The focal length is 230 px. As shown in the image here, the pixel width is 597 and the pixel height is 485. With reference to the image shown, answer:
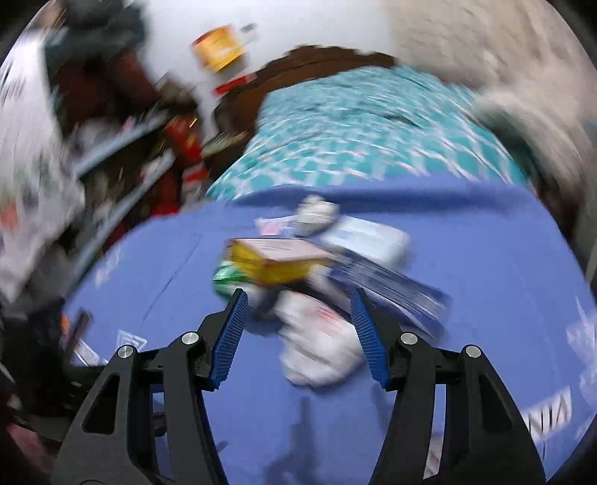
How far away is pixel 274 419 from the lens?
0.154 metres

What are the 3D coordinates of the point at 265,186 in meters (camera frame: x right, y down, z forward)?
(-0.076, -0.121, 0.517)

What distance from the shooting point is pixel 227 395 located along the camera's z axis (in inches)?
7.08

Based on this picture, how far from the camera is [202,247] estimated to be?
417 mm

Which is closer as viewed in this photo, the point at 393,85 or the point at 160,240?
the point at 160,240

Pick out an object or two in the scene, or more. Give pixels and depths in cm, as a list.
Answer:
- yellow box (276,259): 20.2 cm
- teal patterned bedspread (373,137): 67.1 cm
- green wrapper (227,280): 23.9 cm
- blue packet (388,287): 17.9 cm
- dark wooden headboard (298,71): 159.8 cm
- white wad (317,343): 16.5 cm

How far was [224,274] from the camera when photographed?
0.246 metres

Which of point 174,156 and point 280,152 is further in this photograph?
point 174,156

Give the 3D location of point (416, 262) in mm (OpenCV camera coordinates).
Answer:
(145, 28, 254)

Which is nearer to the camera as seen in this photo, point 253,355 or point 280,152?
point 253,355

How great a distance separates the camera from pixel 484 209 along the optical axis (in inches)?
10.88

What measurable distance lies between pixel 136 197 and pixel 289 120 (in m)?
1.038

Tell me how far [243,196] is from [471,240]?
0.461 metres

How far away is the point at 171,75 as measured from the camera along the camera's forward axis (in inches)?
59.15

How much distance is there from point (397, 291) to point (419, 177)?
0.854 feet

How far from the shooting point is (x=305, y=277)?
0.222m

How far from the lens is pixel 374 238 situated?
26.2 centimetres

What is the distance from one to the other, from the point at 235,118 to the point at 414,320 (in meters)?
2.133
